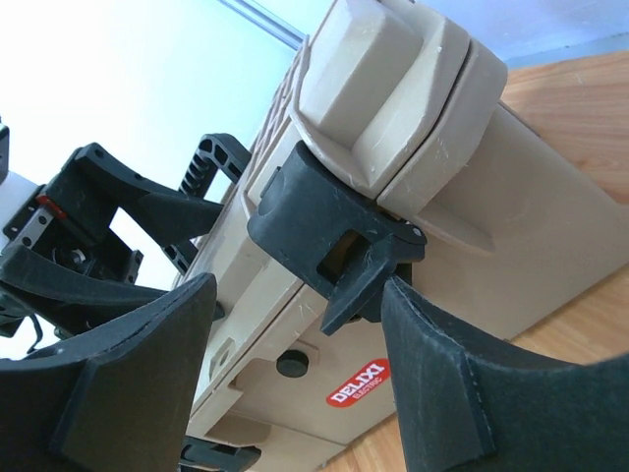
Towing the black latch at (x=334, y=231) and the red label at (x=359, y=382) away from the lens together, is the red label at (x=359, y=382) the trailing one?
no
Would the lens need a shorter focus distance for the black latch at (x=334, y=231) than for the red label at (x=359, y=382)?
yes
